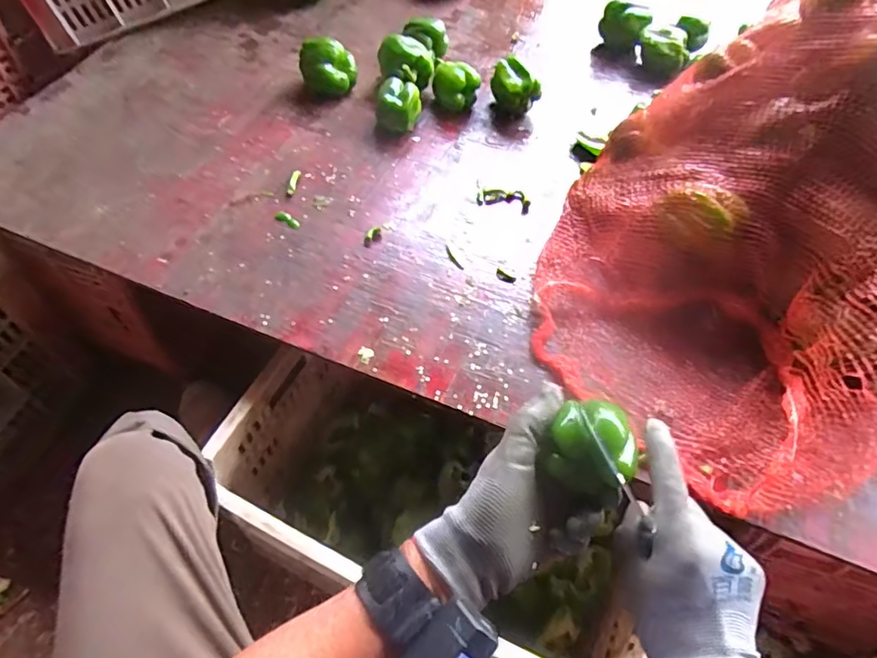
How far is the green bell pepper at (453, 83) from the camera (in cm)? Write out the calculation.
Opposite edges: (456, 61), (456, 113)
Physical size ≈ 8.4 cm
Apparent size = 113 − 61 = 52 px
Focal length ≈ 560 px
Depth = focal length × physical size / apparent size = 560 × 8.4 / 52 = 90.5 cm
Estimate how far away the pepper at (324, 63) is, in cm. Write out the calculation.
Opposite edges: (328, 37), (328, 98)
Physical size ≈ 9.8 cm
Apparent size = 98 − 37 = 61 px
Depth = focal length × physical size / apparent size = 560 × 9.8 / 61 = 90.0 cm
